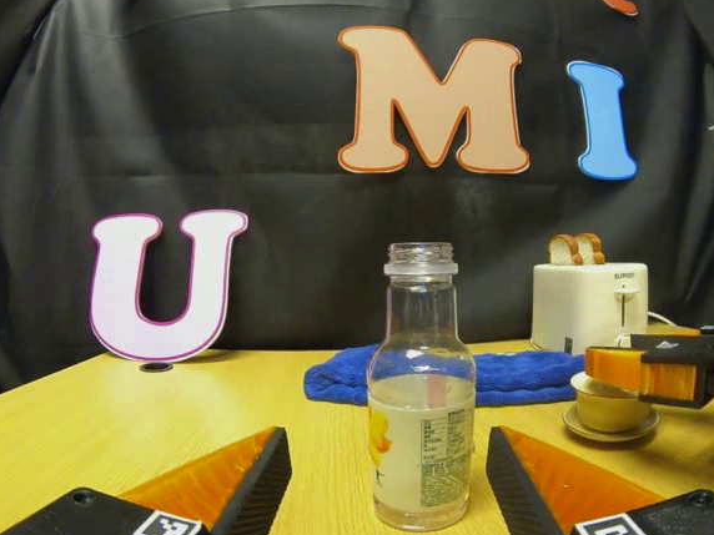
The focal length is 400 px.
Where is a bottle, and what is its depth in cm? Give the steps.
Position in the image: (420, 369)
Opposite edges: (367, 387), (474, 387)
Size in the image = 474 - 367 = 107 px
True size: about 5.3 cm
Depth = focal length * true size / size in the image = 400 * 5.3 / 107 = 19.8 cm
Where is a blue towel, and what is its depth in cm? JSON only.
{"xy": [524, 375], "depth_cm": 40.0}
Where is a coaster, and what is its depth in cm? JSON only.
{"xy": [579, 429], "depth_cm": 28.4}
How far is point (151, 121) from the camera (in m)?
0.600
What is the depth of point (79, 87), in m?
0.564
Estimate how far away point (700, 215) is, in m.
0.715
